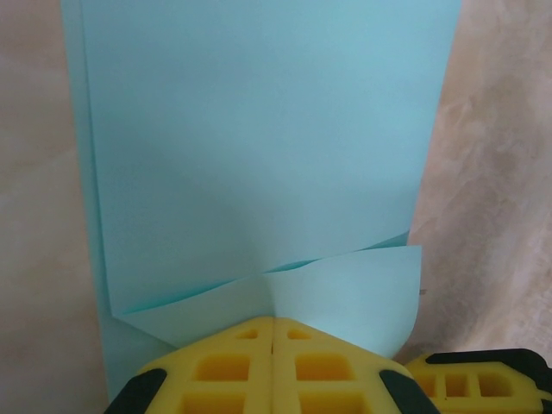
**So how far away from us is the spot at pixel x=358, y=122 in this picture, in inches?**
Approx. 3.6 in.

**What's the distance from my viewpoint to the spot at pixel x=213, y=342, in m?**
Approx. 0.075 m.

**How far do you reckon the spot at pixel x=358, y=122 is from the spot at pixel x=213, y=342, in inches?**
Approx. 2.6 in.

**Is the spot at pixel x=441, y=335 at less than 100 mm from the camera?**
No.

